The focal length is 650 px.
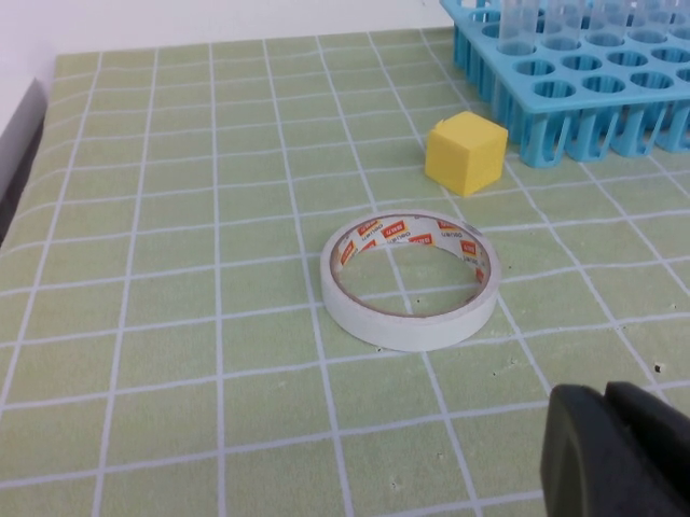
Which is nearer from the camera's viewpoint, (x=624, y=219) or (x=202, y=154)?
(x=624, y=219)

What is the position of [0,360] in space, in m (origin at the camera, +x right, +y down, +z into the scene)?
(-0.165, 0.045, 0.316)

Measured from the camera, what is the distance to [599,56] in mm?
449

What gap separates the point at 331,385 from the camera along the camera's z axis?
0.30 meters

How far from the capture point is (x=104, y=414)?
11.42 inches

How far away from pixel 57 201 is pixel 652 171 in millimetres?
385

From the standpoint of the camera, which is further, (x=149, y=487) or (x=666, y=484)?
(x=149, y=487)

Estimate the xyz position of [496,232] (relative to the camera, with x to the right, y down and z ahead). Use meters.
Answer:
(0.088, -0.020, 0.387)

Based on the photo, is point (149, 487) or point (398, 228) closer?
point (149, 487)

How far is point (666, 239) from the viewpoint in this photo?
37.9 cm

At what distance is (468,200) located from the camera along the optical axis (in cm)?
41.3

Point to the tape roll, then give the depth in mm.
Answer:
(410, 283), 353 mm

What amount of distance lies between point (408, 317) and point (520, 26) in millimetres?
253

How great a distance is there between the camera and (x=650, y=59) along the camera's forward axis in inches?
17.47

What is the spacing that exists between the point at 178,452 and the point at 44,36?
0.47 m

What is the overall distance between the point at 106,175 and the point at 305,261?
0.17 meters

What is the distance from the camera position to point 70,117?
0.51 m

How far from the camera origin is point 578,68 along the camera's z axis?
17.96 inches
